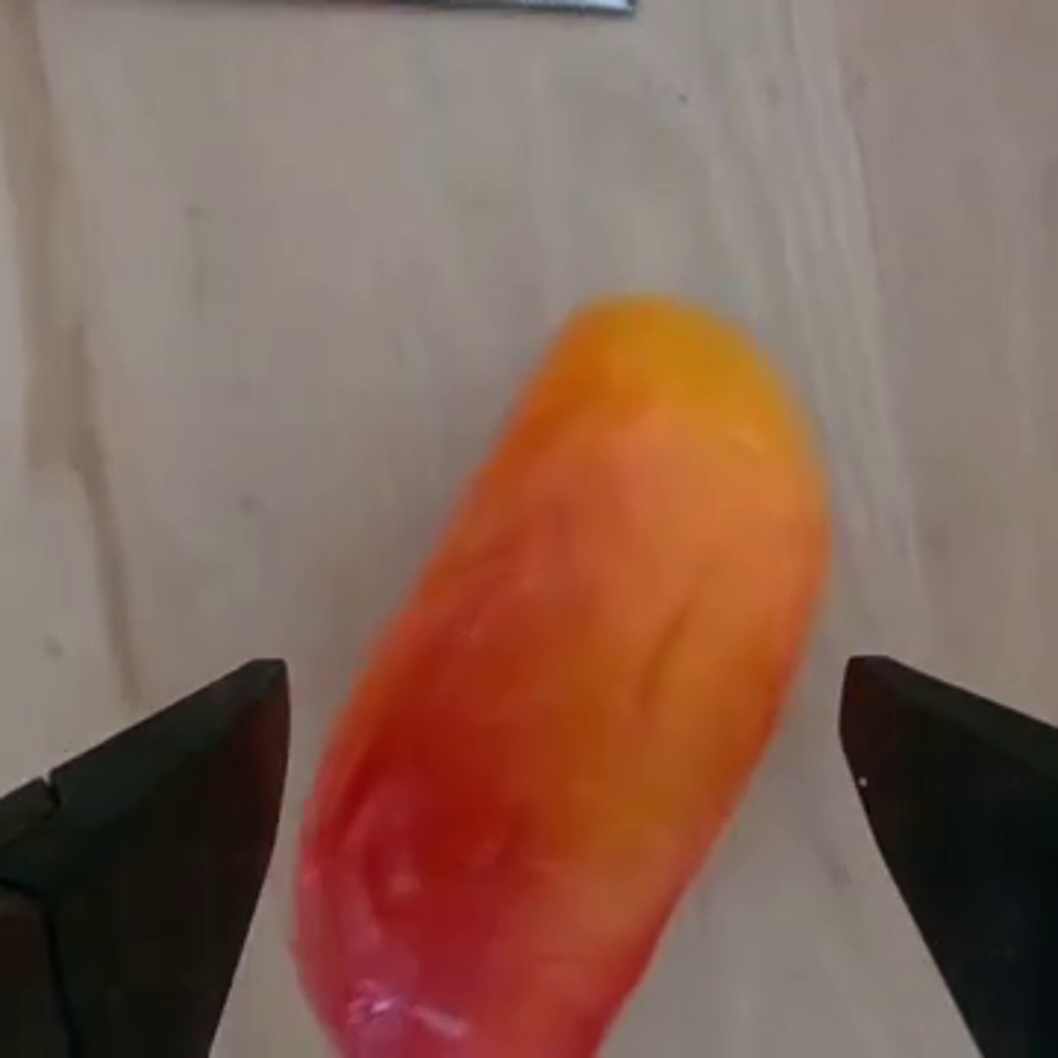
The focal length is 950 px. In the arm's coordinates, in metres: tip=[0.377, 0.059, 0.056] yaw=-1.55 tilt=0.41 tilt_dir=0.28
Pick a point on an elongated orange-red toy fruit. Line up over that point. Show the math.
Elongated orange-red toy fruit: at (574, 677)
Spot straight below the gripper: (566, 687)
Error right in the picture ≈ 0.001 m
Error up in the picture ≈ 0.001 m
Picture right, in the arm's axes = (cos(yaw), sin(yaw)) = (cos(-1.55), sin(-1.55)) = (0.021, -1.000)
Picture up, in the arm's axes = (-sin(yaw), cos(yaw)) = (1.000, 0.021)
Move = error right * picture right + error up * picture up = 0.001 * (0.021, -1.000) + 0.001 * (1.000, 0.021) = (0.001, -0.001) m
New position = tip + move = (0.377, 0.059) + (0.001, -0.001) = (0.378, 0.058) m
Length of the move = sqrt(0.001^2 + (-0.001)^2) = 0.001 m
Lined up before moving (within 0.02 m)? 0.001 < 0.02, so yes
